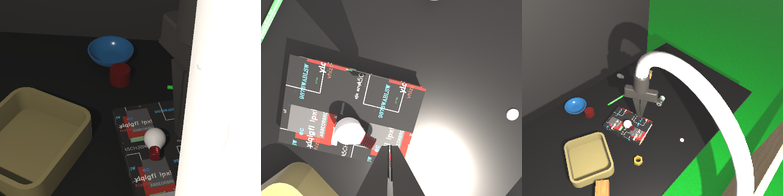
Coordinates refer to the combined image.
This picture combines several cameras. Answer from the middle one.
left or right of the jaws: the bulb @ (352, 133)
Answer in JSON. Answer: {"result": "left"}
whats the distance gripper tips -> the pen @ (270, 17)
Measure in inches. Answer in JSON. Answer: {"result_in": 9.2}
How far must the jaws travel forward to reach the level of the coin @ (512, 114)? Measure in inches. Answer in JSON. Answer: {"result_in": 4.1}
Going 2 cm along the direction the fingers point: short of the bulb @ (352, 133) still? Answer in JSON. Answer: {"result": true}
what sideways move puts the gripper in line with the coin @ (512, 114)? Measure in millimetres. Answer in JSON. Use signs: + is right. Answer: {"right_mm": 191}
